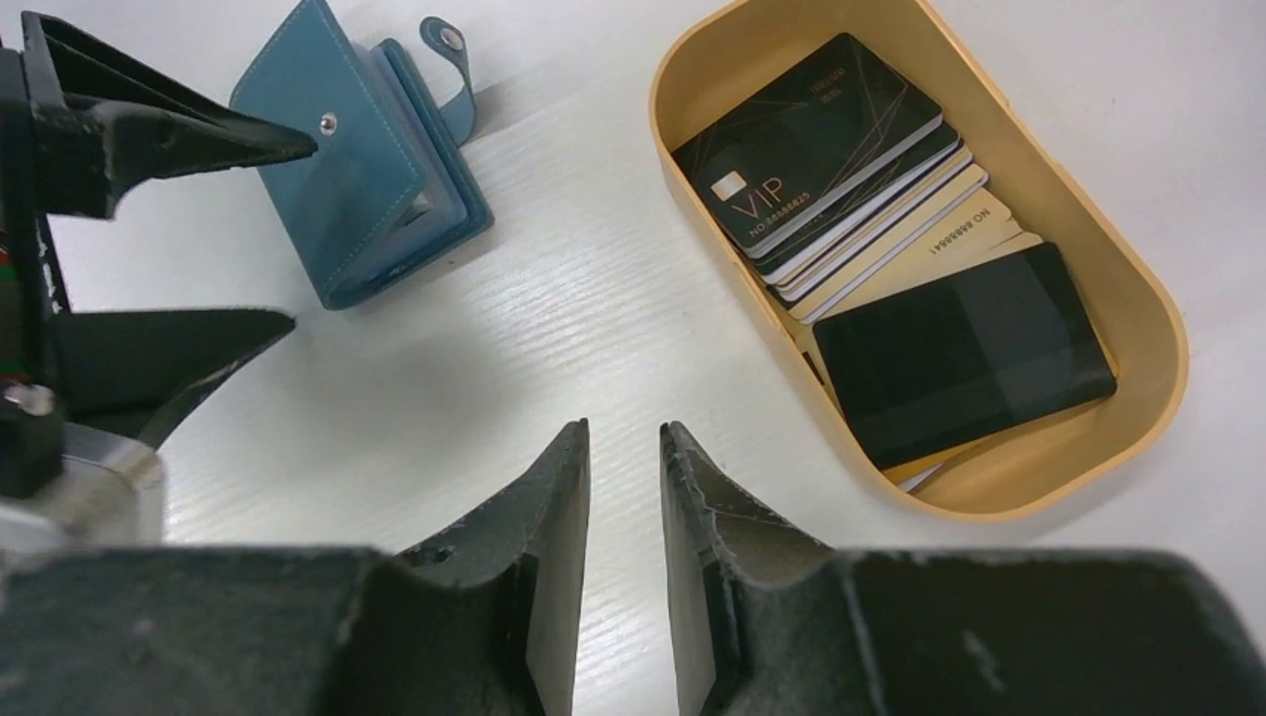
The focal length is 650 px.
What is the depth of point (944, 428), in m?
0.21
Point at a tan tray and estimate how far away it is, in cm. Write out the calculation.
Pixel: (1012, 476)
Opposite edges: (769, 337), (1046, 154)
Size in pixels = sqrt((1046 - 769)^2 + (337 - 154)^2) = 332 px
Real size: about 10.1 cm
Depth = focal length * real size / size in pixels = 650 * 10.1 / 332 = 19.8 cm
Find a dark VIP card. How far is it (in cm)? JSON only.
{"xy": [832, 120], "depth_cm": 23.3}
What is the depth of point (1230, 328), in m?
0.22
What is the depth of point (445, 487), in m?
0.25
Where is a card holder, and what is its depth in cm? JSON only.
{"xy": [379, 202], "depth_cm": 23.6}
